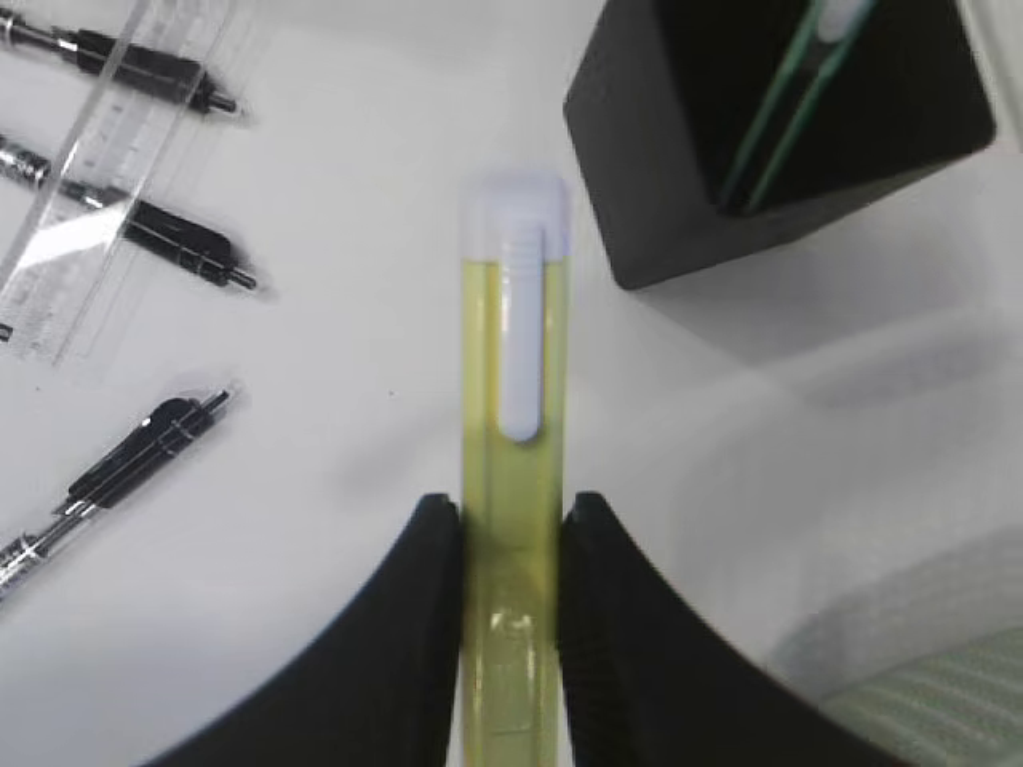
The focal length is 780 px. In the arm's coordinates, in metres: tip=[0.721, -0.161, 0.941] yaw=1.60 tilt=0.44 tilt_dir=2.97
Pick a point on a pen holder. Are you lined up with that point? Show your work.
Pen holder: pixel (672, 178)
Spot straight below the gripper: (507, 518)
Gap right in the image ~ 0.050 m
Gap up in the image ~ 0.070 m
Image right, in the arm's axes = (cos(yaw), sin(yaw)) = (cos(1.60), sin(1.60)) = (-0.029, 1.000)
Image up, in the arm's axes = (-sin(yaw), cos(yaw)) = (-1.000, -0.029)
Move = gap right * image right + gap up * image up = 0.050 * (-0.029, 1.000) + 0.070 * (-1.000, -0.029) = (-0.071, 0.048) m
New position = tip + move = (0.721, -0.161) + (-0.071, 0.048) = (0.650, -0.113) m
Length of the move = sqrt((-0.071)**2 + 0.048**2) = 0.086 m
Lined up (within 0.02 m)? 0.086 >= 0.02, so no
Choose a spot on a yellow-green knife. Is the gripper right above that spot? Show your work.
Yellow-green knife: pixel (512, 368)
Spot straight below the gripper: (507, 518)
Gap right in the image ~ -0.001 m
Gap up in the image ~ 0.023 m
Image right, in the arm's axes = (cos(yaw), sin(yaw)) = (cos(1.60), sin(1.60)) = (-0.029, 1.000)
Image up, in the arm's axes = (-sin(yaw), cos(yaw)) = (-1.000, -0.029)
Move = gap right * image right + gap up * image up = -0.001 * (-0.029, 1.000) + 0.023 * (-1.000, -0.029) = (-0.023, -0.002) m
New position = tip + move = (0.721, -0.161) + (-0.023, -0.002) = (0.698, -0.163) m
Length of the move = sqrt((-0.023)**2 + (-0.002)**2) = 0.023 m
Lined up (within 0.02 m)? 0.023 >= 0.02, so no
